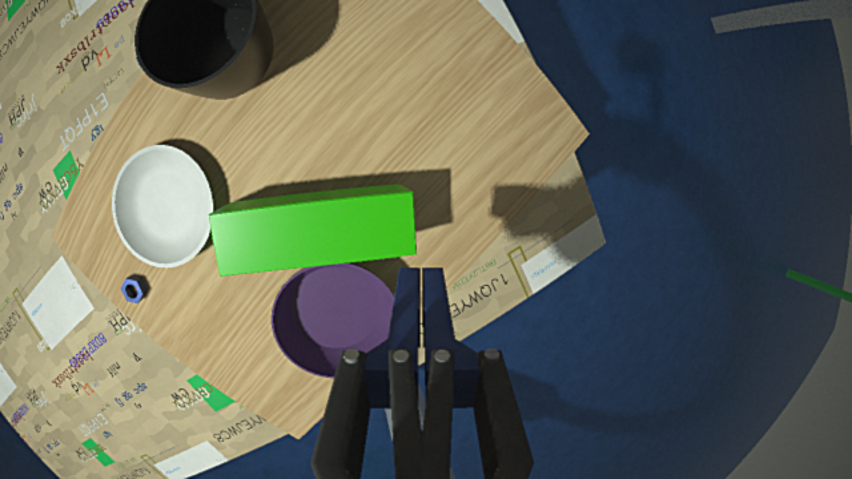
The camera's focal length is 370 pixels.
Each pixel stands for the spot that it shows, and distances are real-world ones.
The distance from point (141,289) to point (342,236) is 17.8 centimeters.
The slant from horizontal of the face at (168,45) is 88°.
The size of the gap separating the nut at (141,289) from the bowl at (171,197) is 2.3 centimeters.
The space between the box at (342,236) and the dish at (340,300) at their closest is 0.5 centimeters.
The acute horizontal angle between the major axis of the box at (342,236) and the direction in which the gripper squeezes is 3°.
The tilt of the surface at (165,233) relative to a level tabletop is 1°.
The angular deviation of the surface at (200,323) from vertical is 90°.
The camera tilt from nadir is 19°.
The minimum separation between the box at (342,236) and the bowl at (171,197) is 1.0 centimeters.
